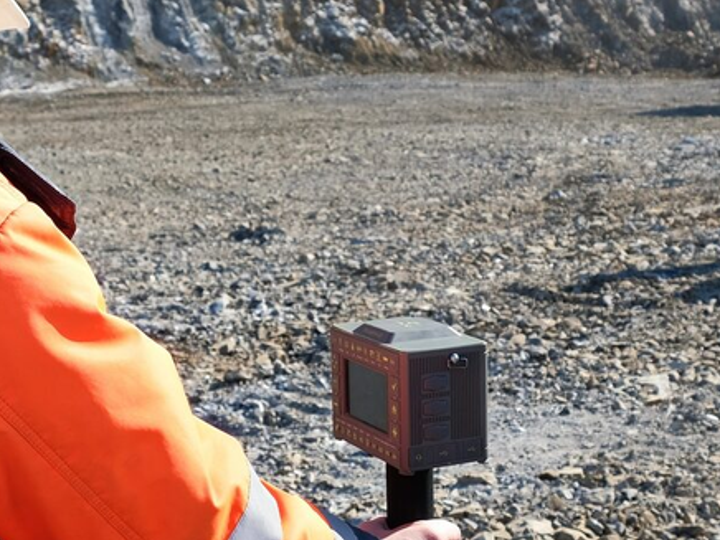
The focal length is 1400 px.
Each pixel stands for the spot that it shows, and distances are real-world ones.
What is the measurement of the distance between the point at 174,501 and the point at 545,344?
236 inches

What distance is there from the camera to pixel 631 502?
5048 mm

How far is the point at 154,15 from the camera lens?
24.8 meters

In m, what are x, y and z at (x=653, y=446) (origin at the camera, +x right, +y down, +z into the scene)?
(1.20, 0.72, 5.70)

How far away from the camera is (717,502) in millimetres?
5007

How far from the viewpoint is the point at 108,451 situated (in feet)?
4.48

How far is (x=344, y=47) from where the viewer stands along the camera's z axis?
86.4ft

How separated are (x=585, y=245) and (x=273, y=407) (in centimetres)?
410

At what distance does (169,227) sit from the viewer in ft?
35.9

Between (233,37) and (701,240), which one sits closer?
(701,240)

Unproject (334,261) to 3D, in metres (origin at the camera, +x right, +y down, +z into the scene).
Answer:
(-0.17, -0.06, 9.30)

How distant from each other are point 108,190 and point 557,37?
17.2 metres

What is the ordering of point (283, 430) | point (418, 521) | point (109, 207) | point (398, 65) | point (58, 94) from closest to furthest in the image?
point (418, 521) < point (283, 430) < point (109, 207) < point (58, 94) < point (398, 65)

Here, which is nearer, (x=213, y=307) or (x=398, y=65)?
(x=213, y=307)

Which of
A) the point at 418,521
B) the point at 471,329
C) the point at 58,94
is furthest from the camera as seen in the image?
the point at 58,94

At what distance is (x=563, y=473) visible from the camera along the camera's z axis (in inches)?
213

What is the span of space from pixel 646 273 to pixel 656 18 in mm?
21908

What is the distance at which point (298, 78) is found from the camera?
81.8ft

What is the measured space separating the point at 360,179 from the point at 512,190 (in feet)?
5.14

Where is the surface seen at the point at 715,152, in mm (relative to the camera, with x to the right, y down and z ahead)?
(3682, -1213, 14314)

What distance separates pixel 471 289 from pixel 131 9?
17.2 meters

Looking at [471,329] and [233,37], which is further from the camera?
[233,37]

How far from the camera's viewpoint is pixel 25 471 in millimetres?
1353
